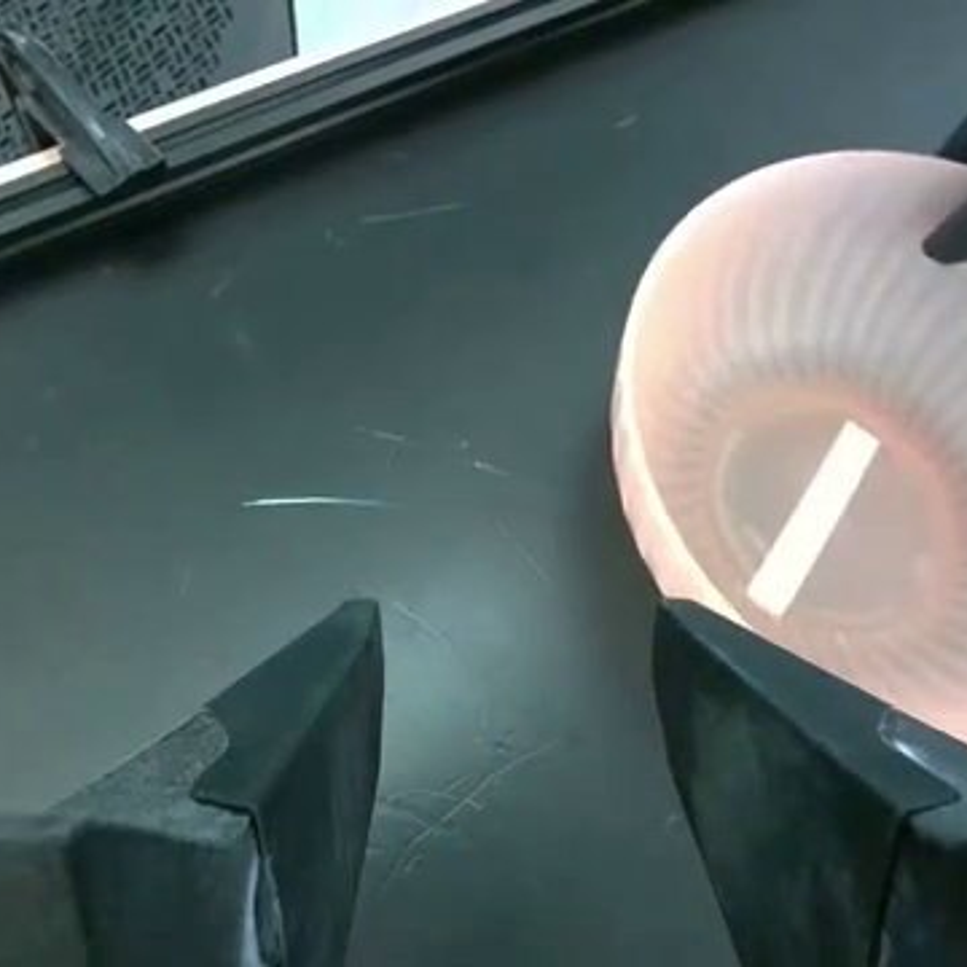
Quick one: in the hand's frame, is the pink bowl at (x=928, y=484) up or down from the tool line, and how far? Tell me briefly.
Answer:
Shift 4.1cm down.
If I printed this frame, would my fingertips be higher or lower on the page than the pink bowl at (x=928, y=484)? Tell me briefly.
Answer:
The fingertips are lower in the frame.
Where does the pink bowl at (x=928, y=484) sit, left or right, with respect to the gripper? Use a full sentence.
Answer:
Relative to the end effector, the pink bowl at (x=928, y=484) falls on the right.
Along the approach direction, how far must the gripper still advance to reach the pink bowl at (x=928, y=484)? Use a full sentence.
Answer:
Depth-wise, along the approach, the pink bowl at (x=928, y=484) lies in front of the fingers by 17.6cm.
